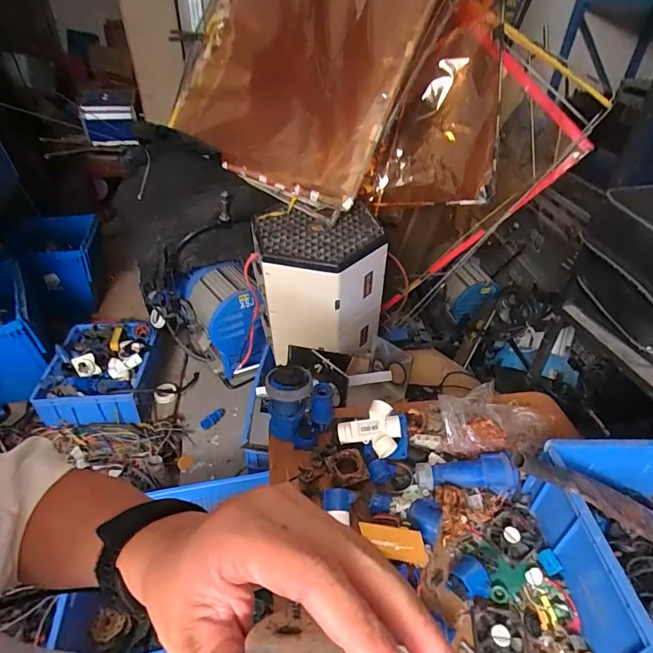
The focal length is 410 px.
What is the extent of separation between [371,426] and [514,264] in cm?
179.6

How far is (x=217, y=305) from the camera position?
6.132 feet

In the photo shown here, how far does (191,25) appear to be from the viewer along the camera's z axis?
6.462 ft

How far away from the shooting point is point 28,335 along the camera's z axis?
5.568 feet

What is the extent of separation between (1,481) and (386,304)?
180.7 cm

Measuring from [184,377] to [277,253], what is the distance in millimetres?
1060

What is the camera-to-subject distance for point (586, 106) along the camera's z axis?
218.8 centimetres

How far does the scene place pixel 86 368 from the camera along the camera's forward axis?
1.806m

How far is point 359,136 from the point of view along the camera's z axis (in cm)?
143.0

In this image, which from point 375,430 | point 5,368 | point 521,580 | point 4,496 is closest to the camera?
point 4,496

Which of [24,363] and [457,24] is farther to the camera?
[24,363]

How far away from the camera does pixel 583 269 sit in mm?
1144

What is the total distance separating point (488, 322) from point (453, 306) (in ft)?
1.275

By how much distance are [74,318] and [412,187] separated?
2035mm

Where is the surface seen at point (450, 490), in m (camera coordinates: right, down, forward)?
(0.256, 0.338, 0.838)

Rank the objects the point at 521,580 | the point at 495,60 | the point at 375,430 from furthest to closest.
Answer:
the point at 495,60 → the point at 375,430 → the point at 521,580

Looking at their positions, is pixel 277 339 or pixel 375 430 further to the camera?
pixel 277 339

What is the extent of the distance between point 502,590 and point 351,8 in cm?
230.7

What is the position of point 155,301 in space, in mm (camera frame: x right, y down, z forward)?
(-782, -113, 1873)

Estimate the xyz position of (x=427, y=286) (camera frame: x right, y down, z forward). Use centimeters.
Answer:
(48.7, -19.4, 196.3)

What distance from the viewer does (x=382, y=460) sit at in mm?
941

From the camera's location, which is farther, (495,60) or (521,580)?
(495,60)

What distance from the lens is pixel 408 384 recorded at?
155.0 centimetres
